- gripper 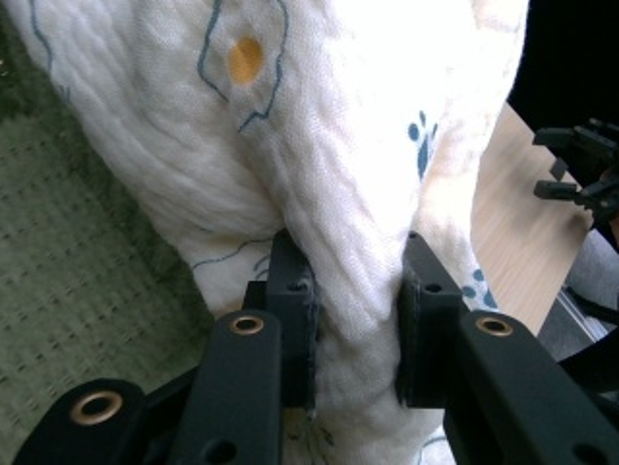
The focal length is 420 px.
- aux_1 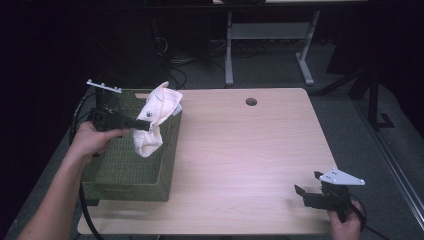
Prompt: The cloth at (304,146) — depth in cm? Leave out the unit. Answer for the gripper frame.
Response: 7.8

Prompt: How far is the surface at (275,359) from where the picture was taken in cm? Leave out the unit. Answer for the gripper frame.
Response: 6.3

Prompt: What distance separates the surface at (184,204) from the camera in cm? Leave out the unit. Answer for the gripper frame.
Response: 9.7

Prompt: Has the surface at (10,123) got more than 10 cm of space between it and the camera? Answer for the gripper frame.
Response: Yes.

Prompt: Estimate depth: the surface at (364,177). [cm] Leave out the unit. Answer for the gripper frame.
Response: 7.9

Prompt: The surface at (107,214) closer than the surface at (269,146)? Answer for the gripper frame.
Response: No.

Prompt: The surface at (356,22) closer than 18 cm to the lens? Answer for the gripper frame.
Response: Yes.

